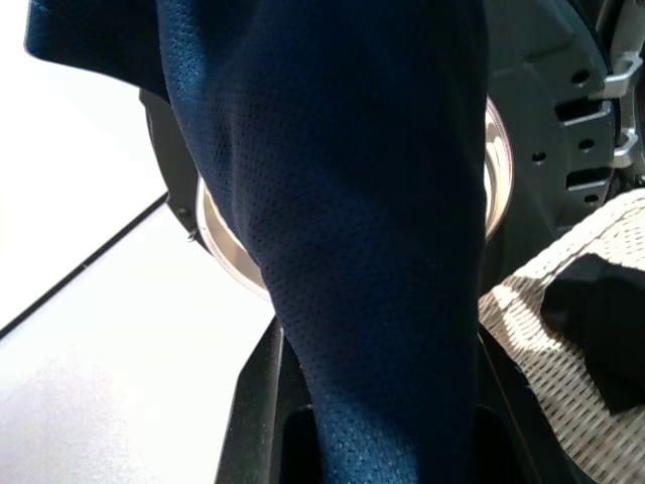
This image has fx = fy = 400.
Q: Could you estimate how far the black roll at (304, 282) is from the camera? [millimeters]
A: The camera can't see the black roll from here.
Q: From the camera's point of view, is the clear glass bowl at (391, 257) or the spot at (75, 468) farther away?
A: I don't see a clear glass bowl.
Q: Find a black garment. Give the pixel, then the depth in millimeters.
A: (601, 312), 270 mm
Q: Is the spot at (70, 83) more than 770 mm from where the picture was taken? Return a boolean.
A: true
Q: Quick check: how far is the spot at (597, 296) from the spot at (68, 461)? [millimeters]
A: Around 1192 mm, point to point.
